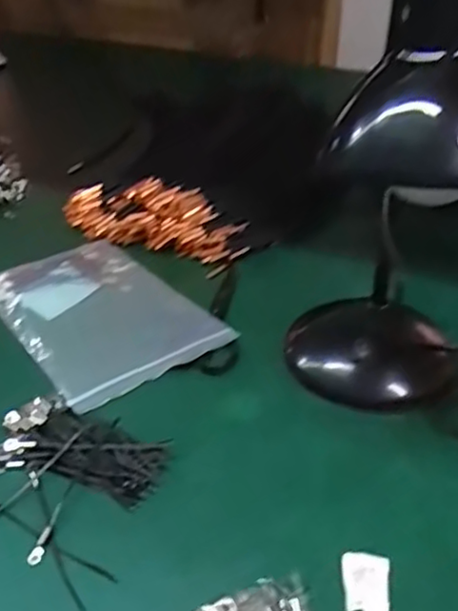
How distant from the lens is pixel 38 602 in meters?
0.389

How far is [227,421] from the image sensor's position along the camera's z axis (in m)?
0.509

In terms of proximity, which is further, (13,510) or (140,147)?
(140,147)

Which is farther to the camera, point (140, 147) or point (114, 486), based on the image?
point (140, 147)

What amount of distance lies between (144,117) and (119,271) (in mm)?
373

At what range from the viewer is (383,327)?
57.4 centimetres

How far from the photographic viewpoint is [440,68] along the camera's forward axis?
13.80 inches

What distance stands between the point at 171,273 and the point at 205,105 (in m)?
0.326

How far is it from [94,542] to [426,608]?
0.689ft

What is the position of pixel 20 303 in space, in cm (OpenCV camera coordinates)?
(-20.2, -0.2, 63.2)

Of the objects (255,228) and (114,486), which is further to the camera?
(255,228)

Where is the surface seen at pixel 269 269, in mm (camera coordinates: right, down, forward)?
(38, -33, 663)

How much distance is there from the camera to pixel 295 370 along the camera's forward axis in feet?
1.913

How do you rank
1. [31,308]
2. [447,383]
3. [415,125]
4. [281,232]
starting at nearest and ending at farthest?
[415,125] → [447,383] → [31,308] → [281,232]

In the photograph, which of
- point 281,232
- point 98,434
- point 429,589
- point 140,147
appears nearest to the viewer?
point 429,589

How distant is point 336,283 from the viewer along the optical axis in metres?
0.622

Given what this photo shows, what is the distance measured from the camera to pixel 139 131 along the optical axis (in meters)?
0.959

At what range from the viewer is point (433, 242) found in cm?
74.8

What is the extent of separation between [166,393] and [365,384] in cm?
15.9

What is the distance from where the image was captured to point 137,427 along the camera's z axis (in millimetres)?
495

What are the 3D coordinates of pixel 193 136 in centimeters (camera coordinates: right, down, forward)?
(-5.0, -22.3, 91.0)

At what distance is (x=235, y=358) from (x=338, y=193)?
8.53 inches

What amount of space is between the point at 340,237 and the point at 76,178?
14.47 inches
